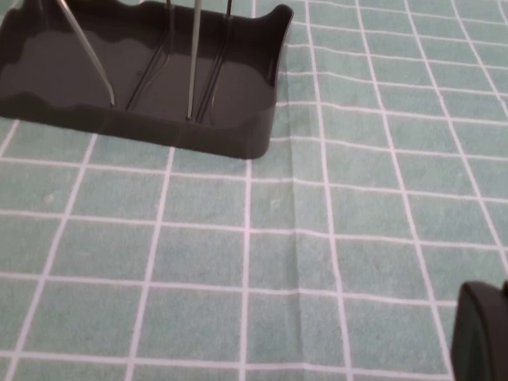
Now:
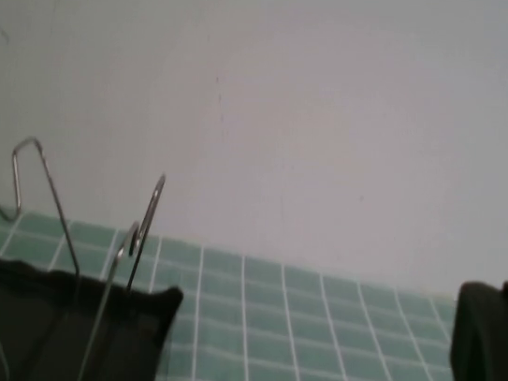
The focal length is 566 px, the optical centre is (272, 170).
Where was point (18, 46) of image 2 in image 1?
out of view
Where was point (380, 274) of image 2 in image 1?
out of view
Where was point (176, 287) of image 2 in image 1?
[284, 5]
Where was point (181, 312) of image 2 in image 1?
[291, 39]
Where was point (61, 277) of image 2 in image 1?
[152, 8]
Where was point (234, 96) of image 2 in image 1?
out of view
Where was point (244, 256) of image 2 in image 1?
out of view
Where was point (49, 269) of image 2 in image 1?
[138, 3]
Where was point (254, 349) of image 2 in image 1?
[383, 72]
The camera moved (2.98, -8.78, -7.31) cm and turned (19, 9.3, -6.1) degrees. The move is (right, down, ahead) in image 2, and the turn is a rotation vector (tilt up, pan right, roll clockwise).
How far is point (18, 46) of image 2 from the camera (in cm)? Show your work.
Match in image 1: out of view, so can't triangulate
Estimated depth ≈ 56.0 cm
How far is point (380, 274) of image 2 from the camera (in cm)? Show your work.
Match in image 1: out of view, so can't triangulate
Estimated depth ≈ 71.7 cm
